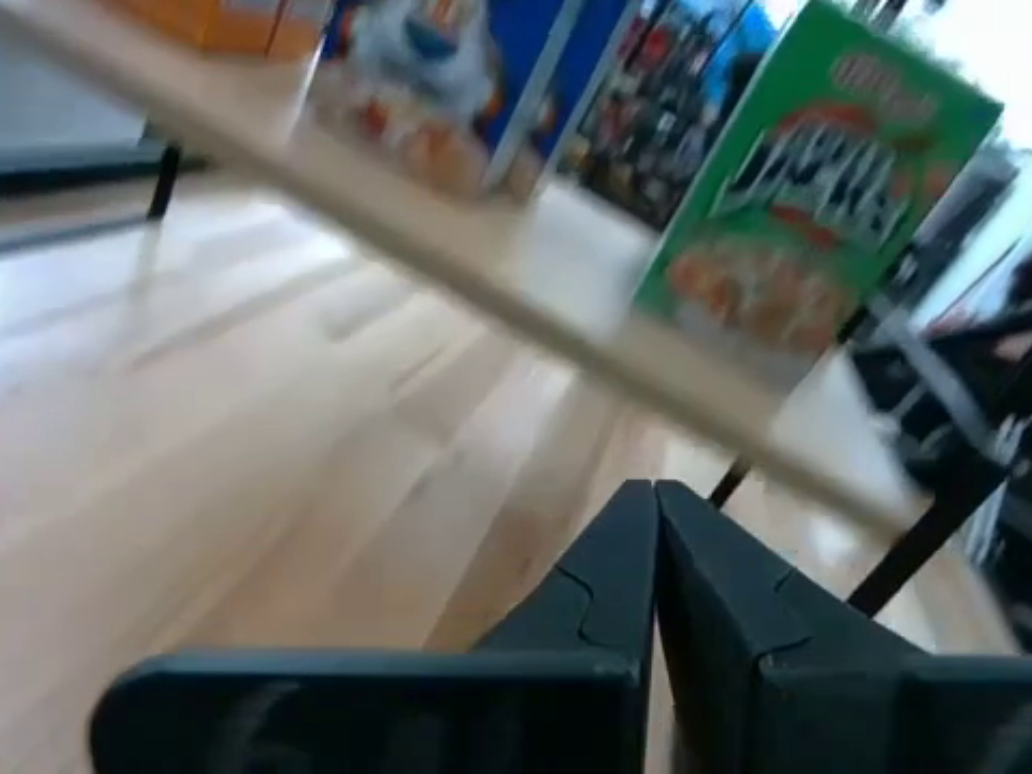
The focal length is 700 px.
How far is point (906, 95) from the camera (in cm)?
22.7
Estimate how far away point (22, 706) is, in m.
0.20
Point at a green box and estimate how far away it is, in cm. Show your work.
Position in the image: (824, 192)
Endpoints: (718, 139), (893, 256)
Size in pixels = sqrt((893 - 718)**2 + (256 - 139)**2) = 211 px
Physical size ~ 7.5 cm
Distance from the camera = focal length * physical size / size in pixels = 700 * 7.5 / 211 = 24.9 cm
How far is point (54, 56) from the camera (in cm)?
21.2
